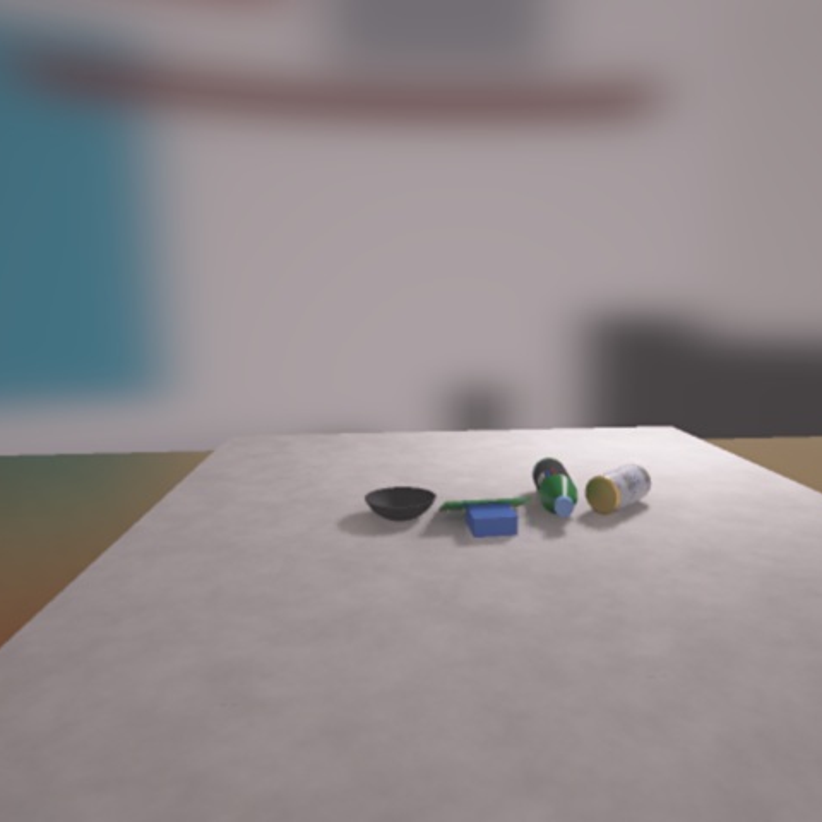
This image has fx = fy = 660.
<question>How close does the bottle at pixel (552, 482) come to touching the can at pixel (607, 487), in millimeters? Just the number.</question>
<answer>15</answer>
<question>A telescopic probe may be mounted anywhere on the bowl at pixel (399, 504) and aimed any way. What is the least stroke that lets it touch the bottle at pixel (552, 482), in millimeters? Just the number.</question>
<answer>171</answer>
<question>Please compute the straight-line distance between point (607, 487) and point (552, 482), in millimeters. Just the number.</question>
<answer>90</answer>
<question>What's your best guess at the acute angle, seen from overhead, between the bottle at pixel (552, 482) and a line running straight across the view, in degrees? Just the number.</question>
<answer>85</answer>
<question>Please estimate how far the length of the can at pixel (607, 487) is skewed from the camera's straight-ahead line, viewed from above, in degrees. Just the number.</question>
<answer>45</answer>
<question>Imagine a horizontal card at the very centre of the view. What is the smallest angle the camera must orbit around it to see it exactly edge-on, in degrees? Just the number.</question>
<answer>10</answer>
